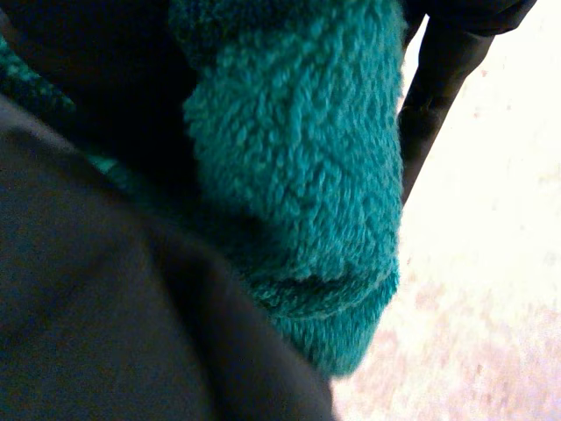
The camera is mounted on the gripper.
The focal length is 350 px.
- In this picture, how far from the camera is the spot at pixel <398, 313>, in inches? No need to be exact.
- 19 in, roughly.
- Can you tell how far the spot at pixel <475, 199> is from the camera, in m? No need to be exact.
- Somewhere near 0.51 m.
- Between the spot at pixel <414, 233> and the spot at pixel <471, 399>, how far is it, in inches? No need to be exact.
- approx 9 in
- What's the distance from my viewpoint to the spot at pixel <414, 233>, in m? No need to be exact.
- Estimated at 0.51 m.
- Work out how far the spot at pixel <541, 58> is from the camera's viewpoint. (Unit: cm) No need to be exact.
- Approximately 55 cm.
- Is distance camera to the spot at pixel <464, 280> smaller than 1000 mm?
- Yes.
